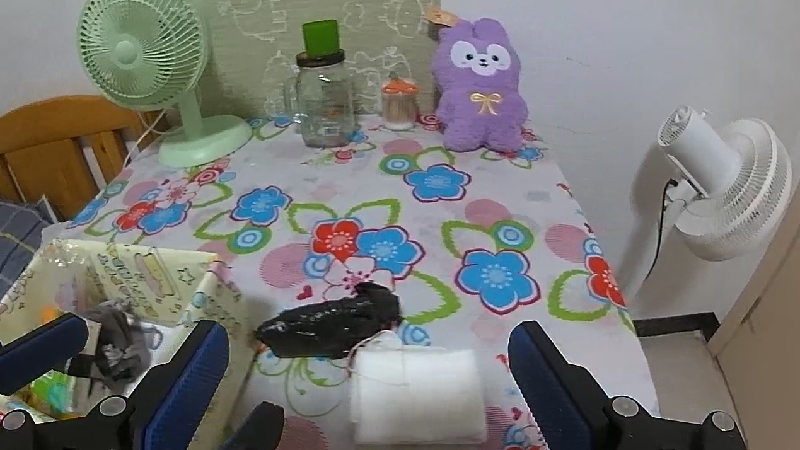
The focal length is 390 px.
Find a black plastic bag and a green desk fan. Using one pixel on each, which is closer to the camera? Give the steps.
Black plastic bag: pixel (333, 324), depth ≈ 27.4 cm
Green desk fan: pixel (150, 66), depth ≈ 43.9 cm
Comparison: 27.4 < 43.9
Answer: black plastic bag
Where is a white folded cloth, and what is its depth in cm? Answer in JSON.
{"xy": [418, 397], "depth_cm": 23.8}
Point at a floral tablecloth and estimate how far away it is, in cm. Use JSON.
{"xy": [371, 192], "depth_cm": 47.8}
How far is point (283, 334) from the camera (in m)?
0.275
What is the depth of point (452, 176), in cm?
50.0
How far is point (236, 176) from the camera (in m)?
0.536
